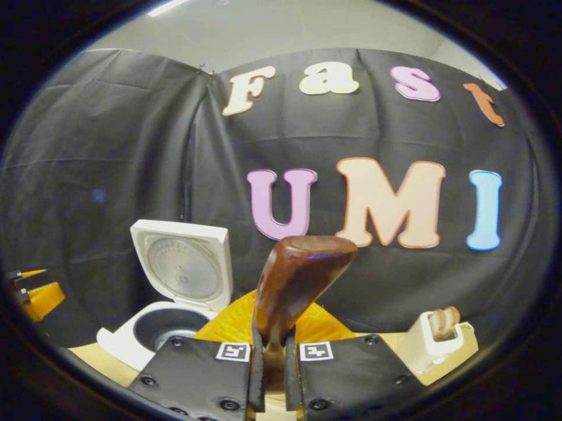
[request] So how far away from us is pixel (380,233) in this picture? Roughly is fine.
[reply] Roughly 54 cm.
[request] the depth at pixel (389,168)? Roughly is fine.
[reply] Roughly 52 cm.
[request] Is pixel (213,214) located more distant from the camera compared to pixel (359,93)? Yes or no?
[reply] Yes.
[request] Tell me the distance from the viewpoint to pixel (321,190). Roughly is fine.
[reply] Roughly 61 cm.
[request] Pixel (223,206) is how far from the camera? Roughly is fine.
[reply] Roughly 75 cm.
